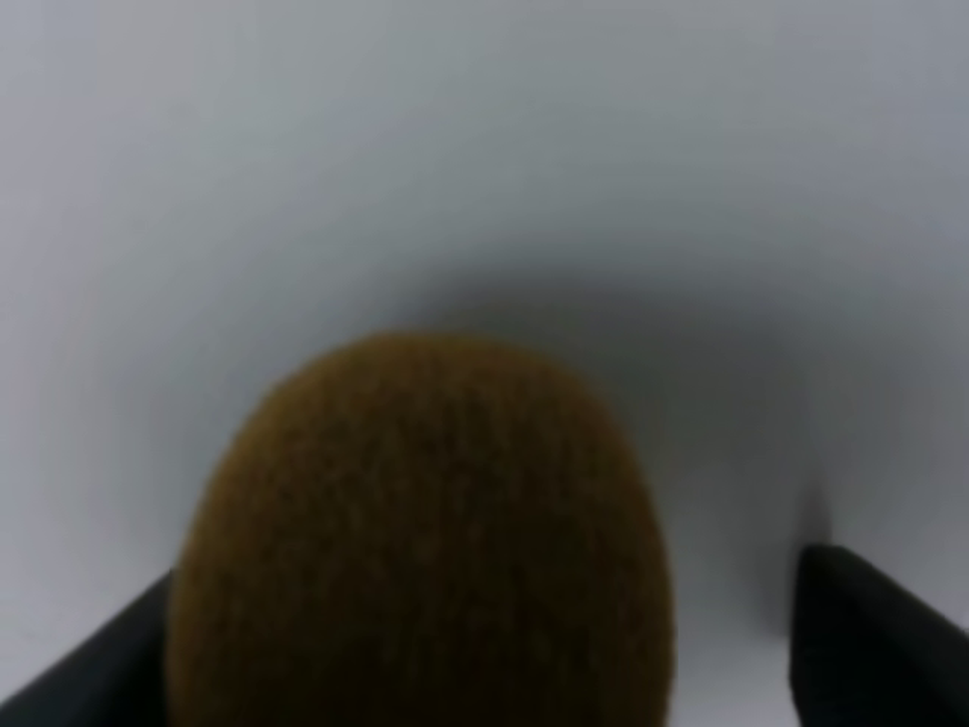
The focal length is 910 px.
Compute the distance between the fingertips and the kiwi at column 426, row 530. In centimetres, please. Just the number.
4
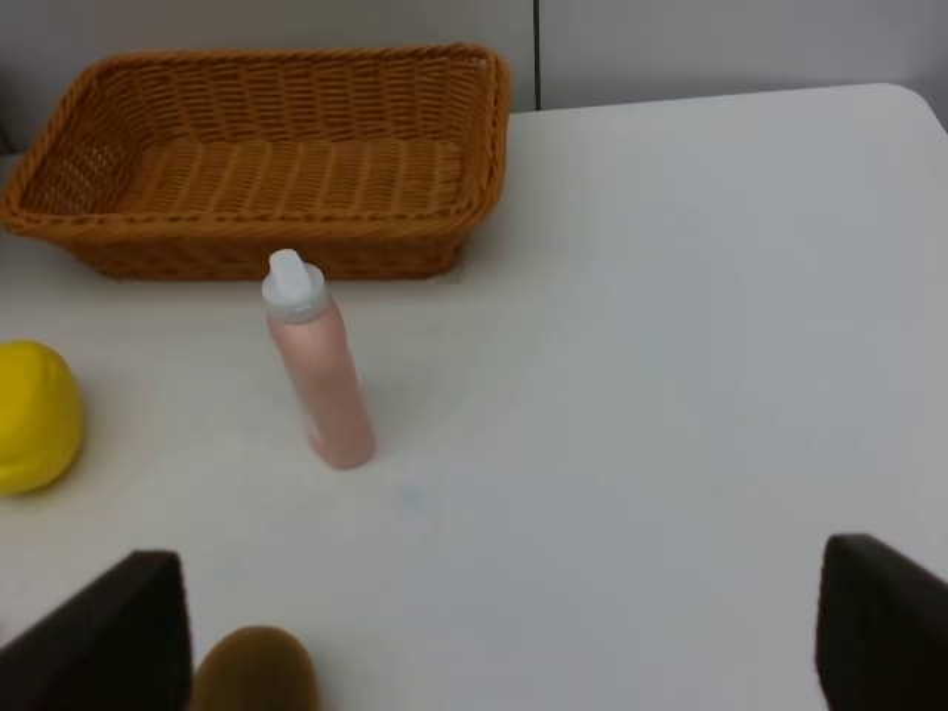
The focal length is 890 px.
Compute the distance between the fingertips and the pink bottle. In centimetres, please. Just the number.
29
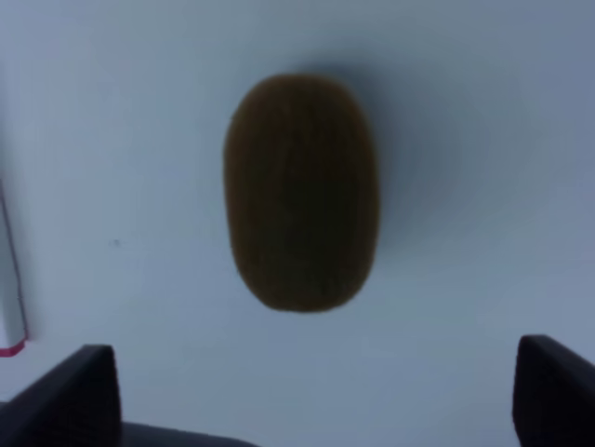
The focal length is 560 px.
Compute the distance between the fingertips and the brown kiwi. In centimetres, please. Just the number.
7
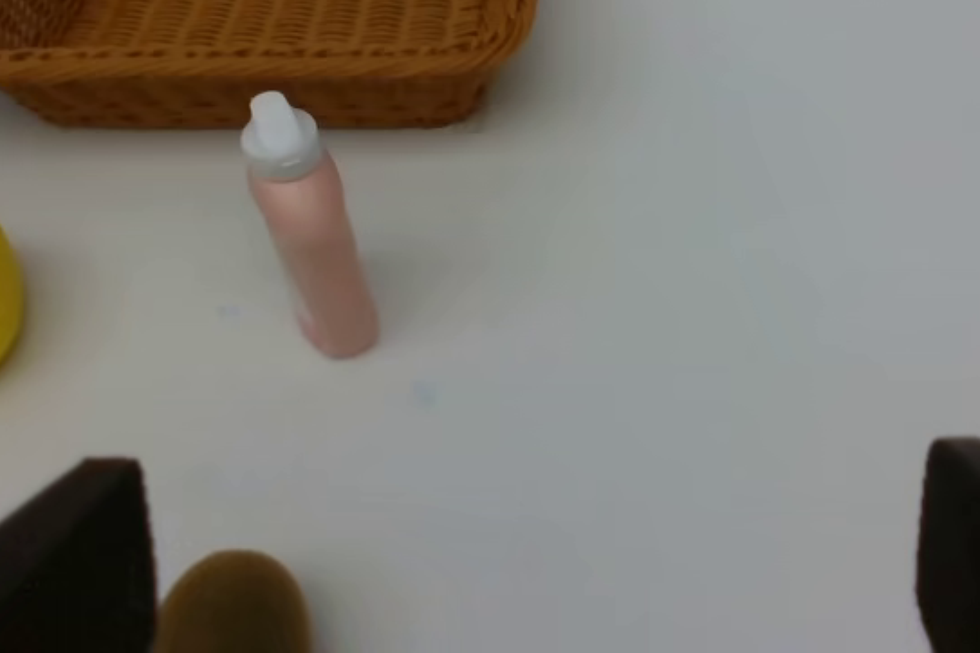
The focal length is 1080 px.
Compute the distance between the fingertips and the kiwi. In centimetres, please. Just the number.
26
